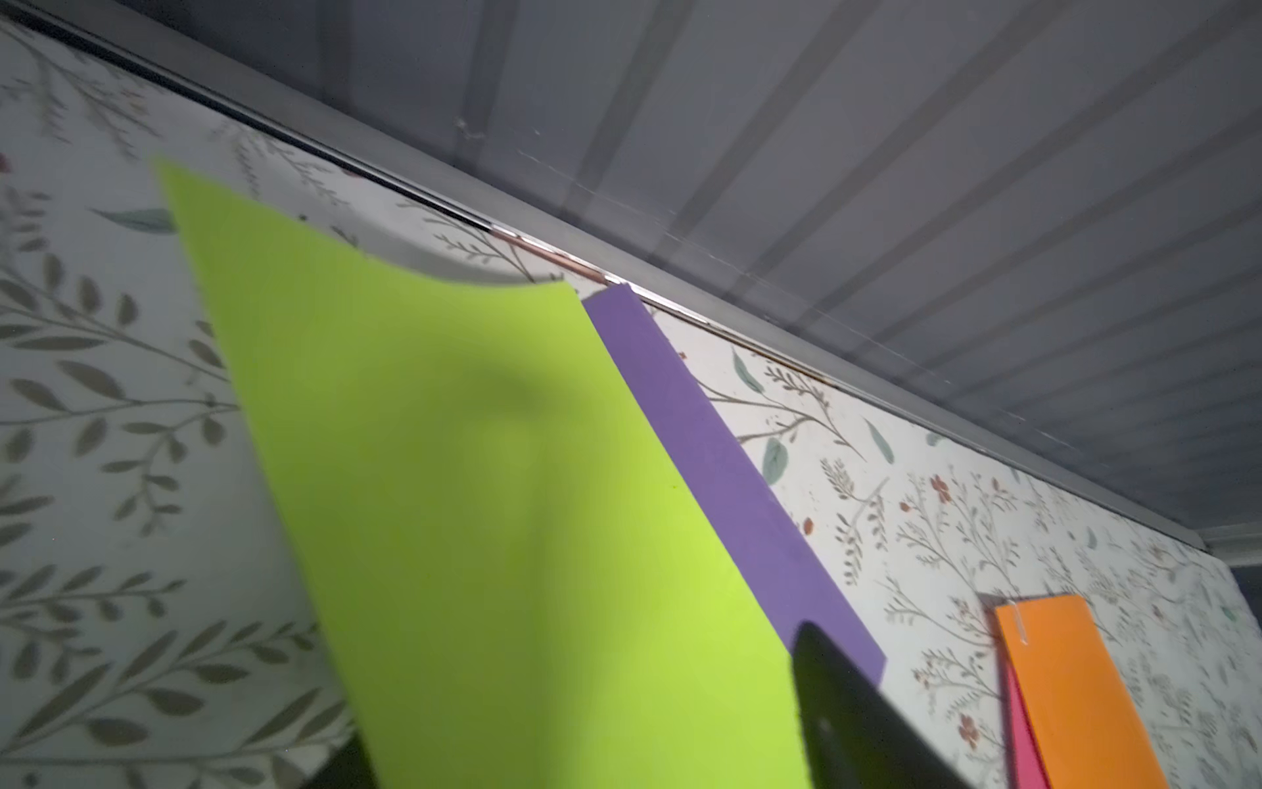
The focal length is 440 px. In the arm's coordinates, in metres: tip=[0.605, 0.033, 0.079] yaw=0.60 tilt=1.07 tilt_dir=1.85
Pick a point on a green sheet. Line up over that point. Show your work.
Green sheet: pixel (478, 478)
Where the gripper would land: (543, 650)
Error right in the picture ≈ -0.028 m
Error up in the picture ≈ 0.048 m
Picture right, in the arm's axes = (cos(yaw), sin(yaw)) = (cos(0.60), sin(0.60)) = (0.825, 0.565)
Picture up, in the arm's axes = (-sin(yaw), cos(yaw)) = (-0.565, 0.825)
Move = error right × picture right + error up × picture up = -0.028 × (0.825, 0.565) + 0.048 × (-0.565, 0.825) = (-0.050, 0.024) m
Goal = tip + move = (0.605, 0.033) + (-0.050, 0.024) = (0.555, 0.057) m
Distance to move = √((-0.050)² + 0.024²) = 0.055 m
Lined up before moving (within 0.02 m)? 0.055 ≥ 0.02, so no
